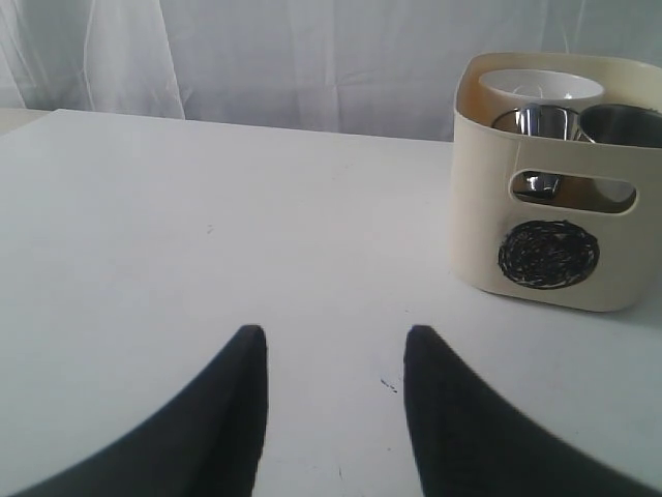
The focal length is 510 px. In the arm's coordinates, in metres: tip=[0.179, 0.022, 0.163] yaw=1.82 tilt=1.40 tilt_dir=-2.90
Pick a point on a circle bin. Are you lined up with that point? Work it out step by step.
Circle bin: pixel (486, 239)
Spot straight below the gripper: below the image
Offset right in the image ≈ 0.124 m
Offset up in the image ≈ 0.246 m
Image right, in the arm's axes = (cos(yaw), sin(yaw)) = (cos(1.82), sin(1.82)) = (-0.247, 0.969)
Image up, in the arm's axes = (-sin(yaw), cos(yaw)) = (-0.969, -0.247)
Move = offset right · image right + offset up · image up = 0.124 · (-0.247, 0.969) + 0.246 · (-0.969, -0.247) = (-0.269, 0.059) m
Target = tip + move = (0.179, 0.022) + (-0.269, 0.059) = (-0.090, 0.081) m
Distance to move = √((-0.269)² + 0.059²) = 0.275 m
Lined up (within 0.02 m)? 0.275 ≥ 0.02, so no
